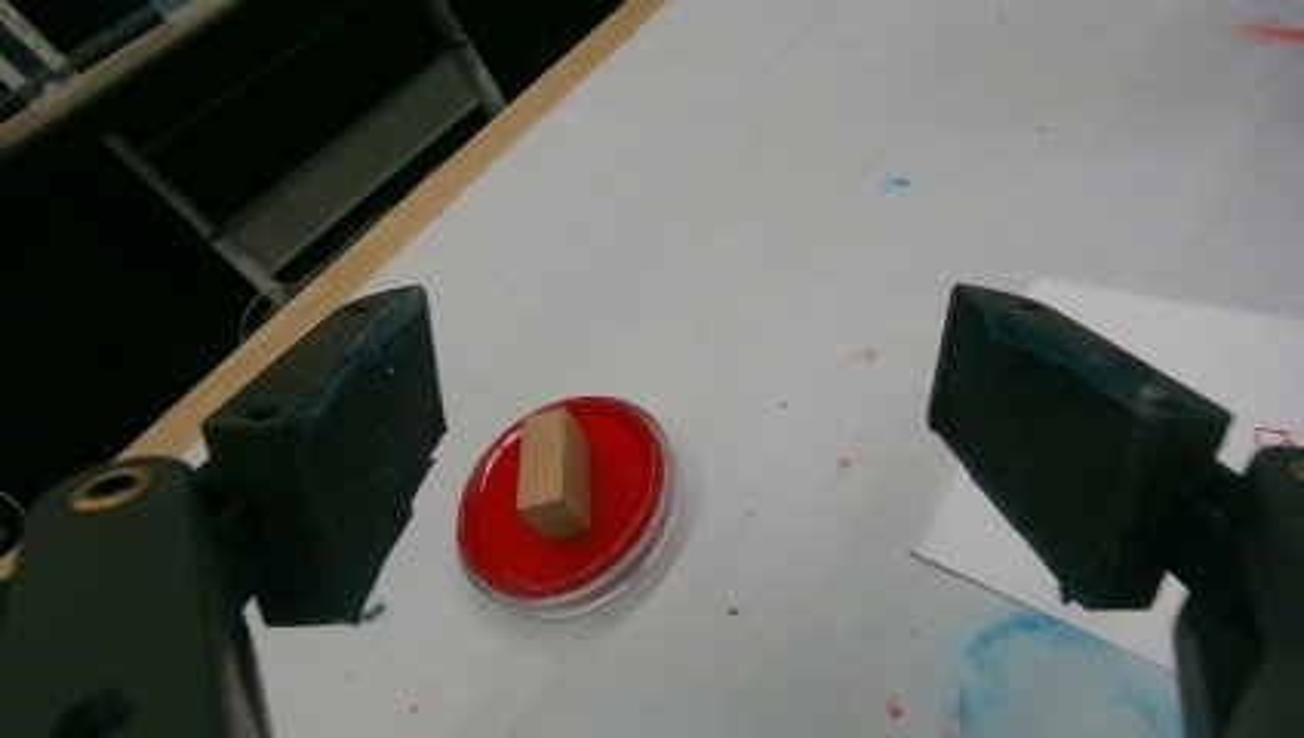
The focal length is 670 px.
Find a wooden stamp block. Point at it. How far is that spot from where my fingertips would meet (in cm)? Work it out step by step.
Where the fingertips would meet: at (682, 340), depth ≈ 10.8 cm
Wooden stamp block: at (555, 472), depth ≈ 20.0 cm
Forward = object depth - fingertip depth = 20.0 - 10.8 = 9.2 cm
Right of the fingertips ≈ -3.4 cm
Down from the fingertips ≈ 3.5 cm
Total distance = sqrt(forward^2 + right^2 + down^2) = sqrt(9.2^2 + (-3.4)^2 + 3.5^2) = 10.4 cm
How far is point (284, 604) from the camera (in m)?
0.074
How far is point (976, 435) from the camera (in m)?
0.095
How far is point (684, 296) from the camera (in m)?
0.288
